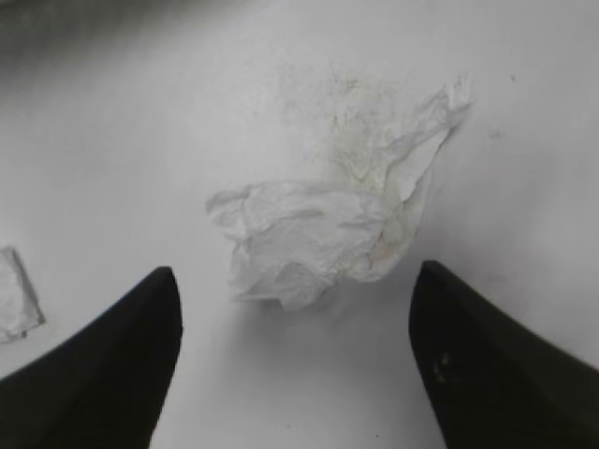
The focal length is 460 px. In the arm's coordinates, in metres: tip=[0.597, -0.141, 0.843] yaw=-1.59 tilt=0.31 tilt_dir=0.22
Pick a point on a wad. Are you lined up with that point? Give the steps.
Wad: pixel (328, 229)
Going straight down, the gripper lands at: (305, 254)
Error right in the picture ≈ 0.009 m
Error up in the picture ≈ 0.009 m
Picture right, in the arm's axes = (cos(yaw), sin(yaw)) = (cos(-1.59), sin(-1.59)) = (-0.019, -1.000)
Picture up, in the arm's axes = (-sin(yaw), cos(yaw)) = (1.000, -0.019)
Move = error right * picture right + error up * picture up = 0.009 * (-0.019, -1.000) + 0.009 * (1.000, -0.019) = (0.009, -0.009) m
Goal = tip + move = (0.597, -0.141) + (0.009, -0.009) = (0.606, -0.150) m
Length of the move = sqrt(0.009^2 + (-0.009)^2) = 0.013 m
Lined up (within 0.02 m)? 0.013 < 0.02, so yes
